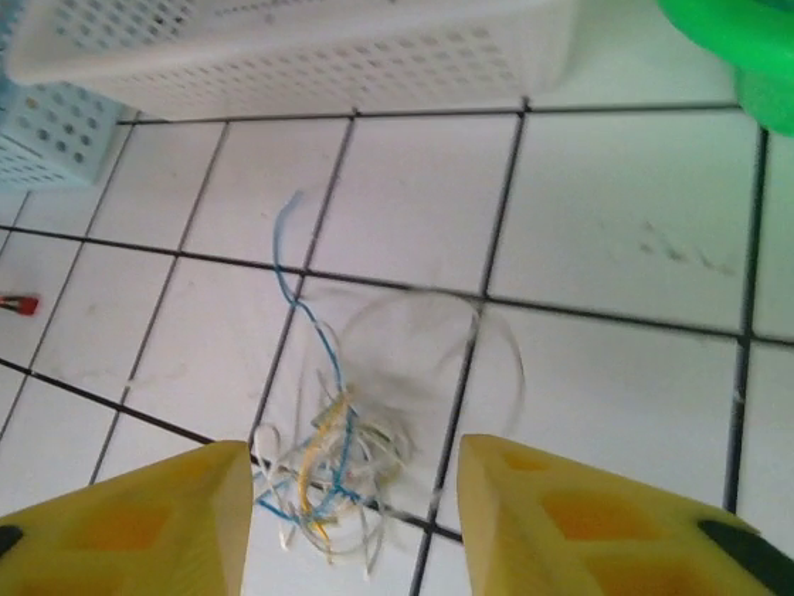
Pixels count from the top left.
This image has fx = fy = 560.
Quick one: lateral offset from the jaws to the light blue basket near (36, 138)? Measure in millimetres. left: 212mm
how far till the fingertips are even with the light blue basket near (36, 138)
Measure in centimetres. 31.1cm
